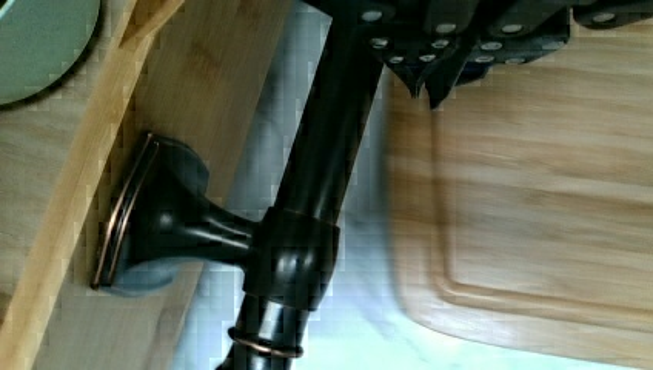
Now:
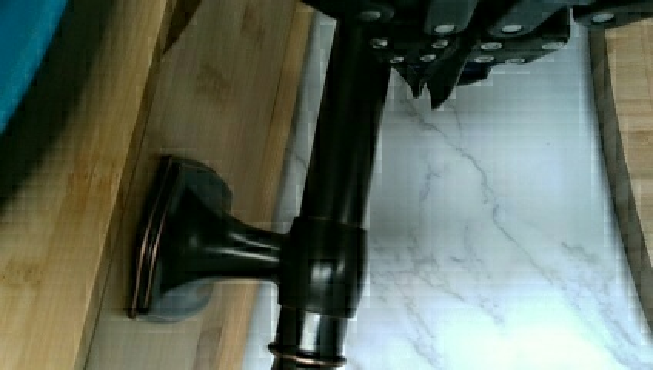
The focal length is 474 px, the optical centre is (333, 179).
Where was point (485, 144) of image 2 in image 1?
[282, 114]
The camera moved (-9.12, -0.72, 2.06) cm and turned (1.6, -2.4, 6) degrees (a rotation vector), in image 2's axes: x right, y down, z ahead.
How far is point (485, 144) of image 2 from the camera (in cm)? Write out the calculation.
Same point in image 1: (282, 114)
Lens distortion: small
Without the rotation = (282, 114) rotated by (-1.6, 2.4, -6) degrees = (296, 132)
Disparity in x = 296 - 485 = -189 px
Pixels from centre = 296 - 333 = -37 px
Depth = (focal length * move right - pixels from centre * move ahead) / disparity = (474 * (-9.12) - (-37) * 2.06) / (-189) = (-4322.88 - (-76.22)) / (-189) = -4246.66 / (-189) = 22.5 cm
